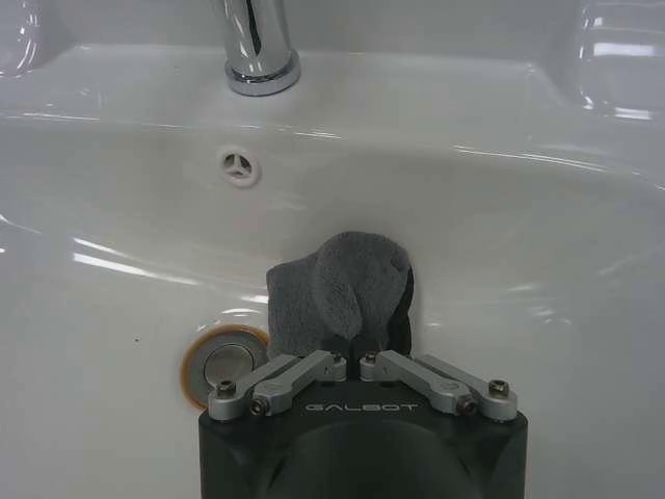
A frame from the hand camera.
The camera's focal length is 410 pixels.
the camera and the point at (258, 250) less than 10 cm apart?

No.

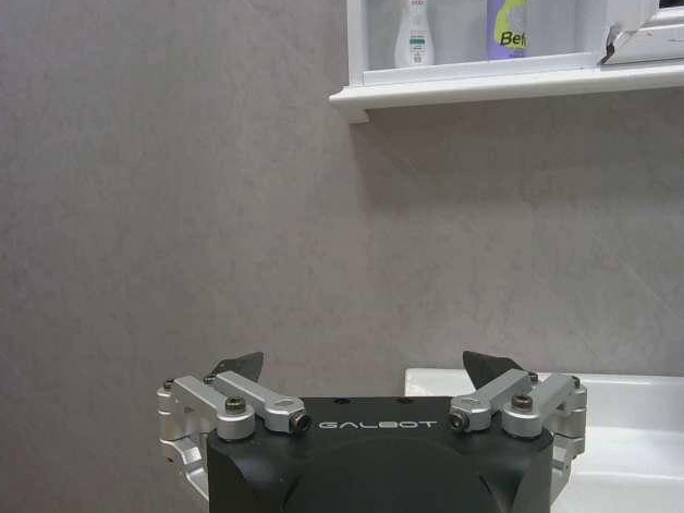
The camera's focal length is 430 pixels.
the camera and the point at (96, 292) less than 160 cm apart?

Yes.

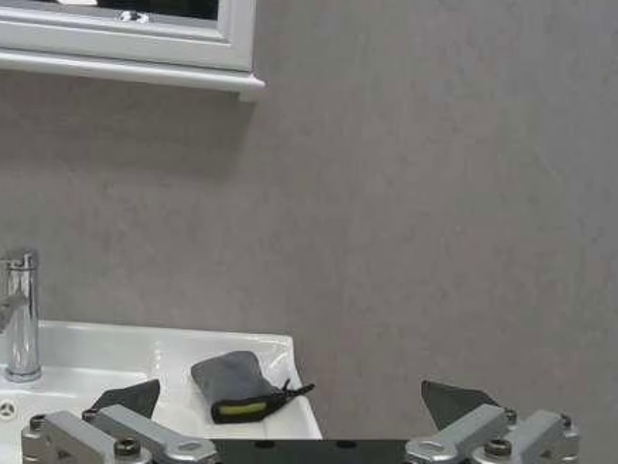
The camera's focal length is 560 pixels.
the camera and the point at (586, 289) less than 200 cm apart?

Yes.

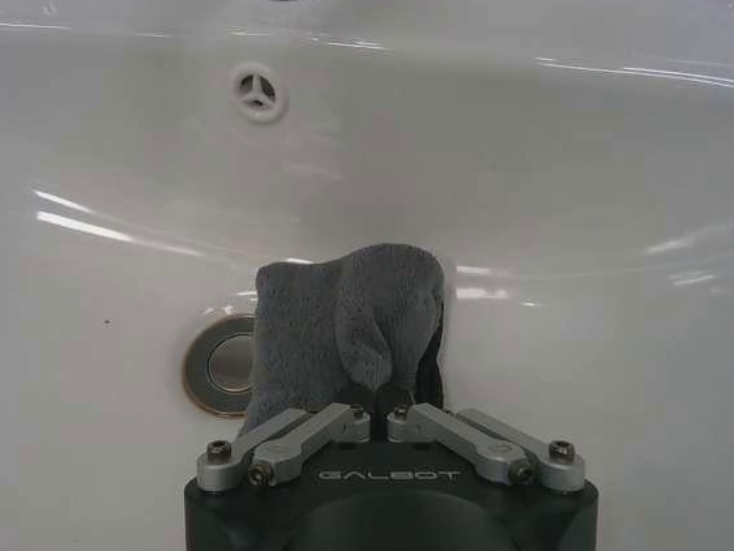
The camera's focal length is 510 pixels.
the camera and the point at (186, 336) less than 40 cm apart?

Yes.

